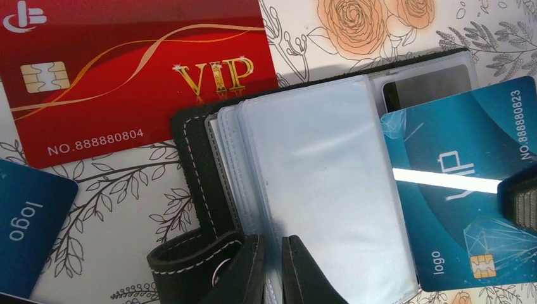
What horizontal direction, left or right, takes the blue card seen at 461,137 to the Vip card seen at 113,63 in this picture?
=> left
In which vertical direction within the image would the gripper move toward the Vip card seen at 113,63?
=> up
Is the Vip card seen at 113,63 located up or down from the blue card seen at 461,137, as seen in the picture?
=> up
